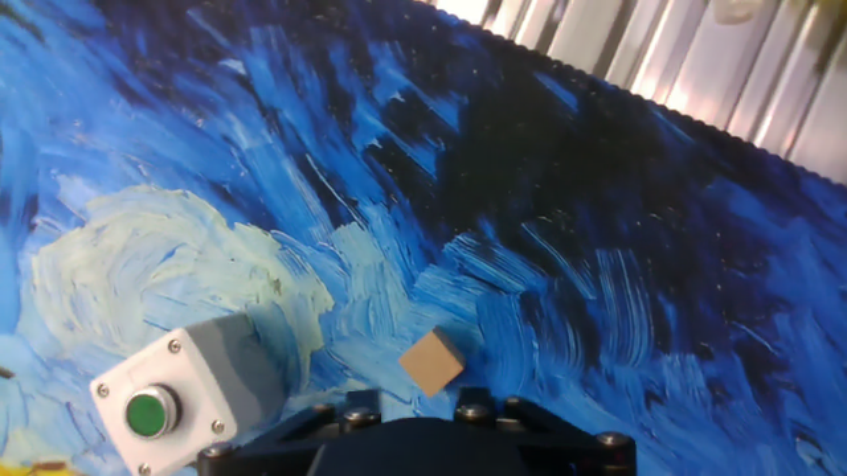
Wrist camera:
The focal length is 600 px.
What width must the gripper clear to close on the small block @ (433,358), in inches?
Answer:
Roughly 1.3 inches.
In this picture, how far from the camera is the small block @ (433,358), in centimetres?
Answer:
Roughly 36.4 centimetres.
